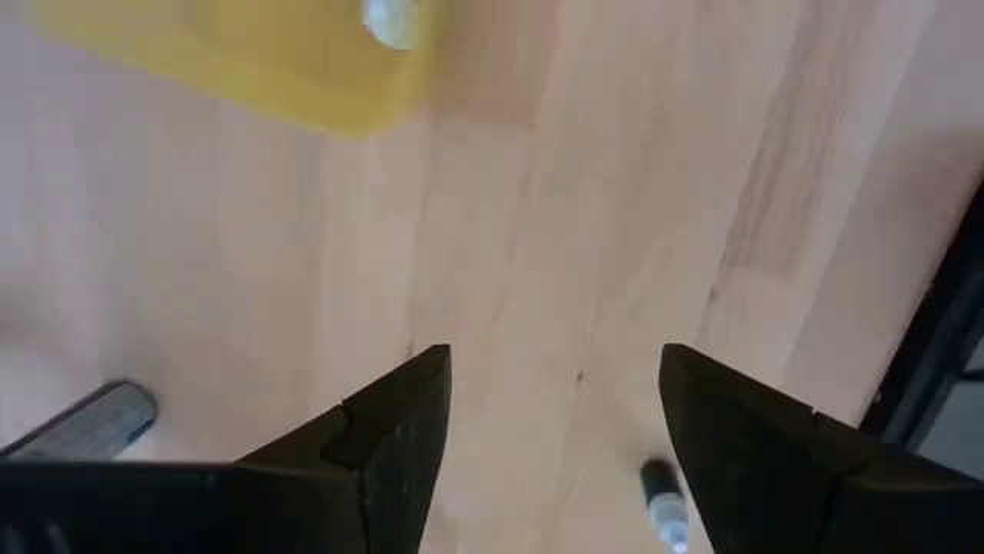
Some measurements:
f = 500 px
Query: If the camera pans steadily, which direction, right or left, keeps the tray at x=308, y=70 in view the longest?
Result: Left.
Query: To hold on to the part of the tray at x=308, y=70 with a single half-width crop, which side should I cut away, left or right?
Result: Right.
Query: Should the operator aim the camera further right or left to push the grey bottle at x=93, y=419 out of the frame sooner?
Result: Right.
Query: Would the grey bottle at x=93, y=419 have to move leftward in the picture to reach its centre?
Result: No.
